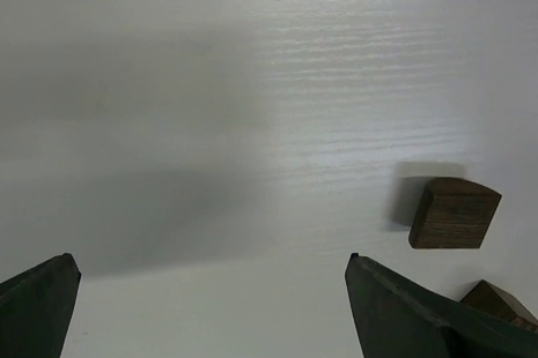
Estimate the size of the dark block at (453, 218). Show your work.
Real size ~ 3.3 cm
Edge pixels: (444, 248), (467, 180)
Apparent size = sqrt((467 - 444)**2 + (248 - 180)**2) = 72 px
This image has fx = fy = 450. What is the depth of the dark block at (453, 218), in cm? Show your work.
Distance = focal length * real size / apparent size = 450 * 3.3 / 72 = 20.6 cm
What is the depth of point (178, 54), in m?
0.17
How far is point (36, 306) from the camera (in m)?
0.12
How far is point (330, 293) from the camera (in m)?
0.24
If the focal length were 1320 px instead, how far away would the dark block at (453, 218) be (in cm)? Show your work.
Distance = focal length * real size / apparent size = 1320 * 3.3 / 72 = 60.5 cm
